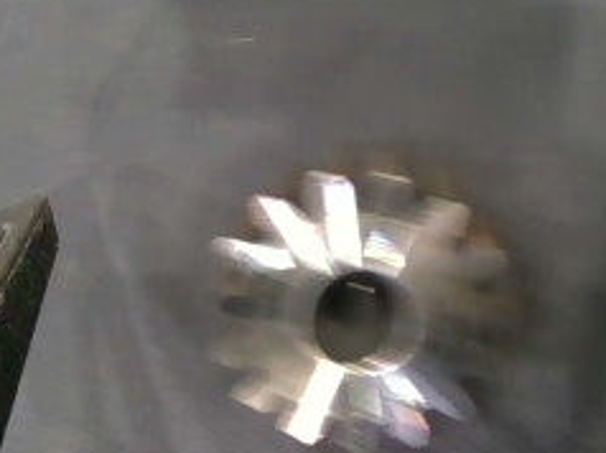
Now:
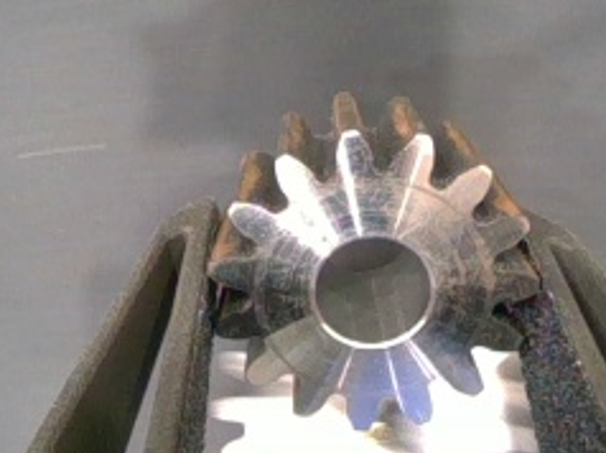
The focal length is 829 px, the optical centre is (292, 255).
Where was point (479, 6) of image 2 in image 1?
out of view
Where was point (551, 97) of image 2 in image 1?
out of view
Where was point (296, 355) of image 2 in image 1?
moved
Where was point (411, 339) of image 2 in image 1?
moved
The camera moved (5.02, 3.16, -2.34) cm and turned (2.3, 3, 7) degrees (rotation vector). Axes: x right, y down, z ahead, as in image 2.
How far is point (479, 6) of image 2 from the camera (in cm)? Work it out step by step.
Match in image 1: out of view, so can't triangulate
Estimated depth ≈ 16.3 cm
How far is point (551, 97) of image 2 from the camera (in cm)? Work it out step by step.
Match in image 1: out of view, so can't triangulate
Estimated depth ≈ 16.8 cm
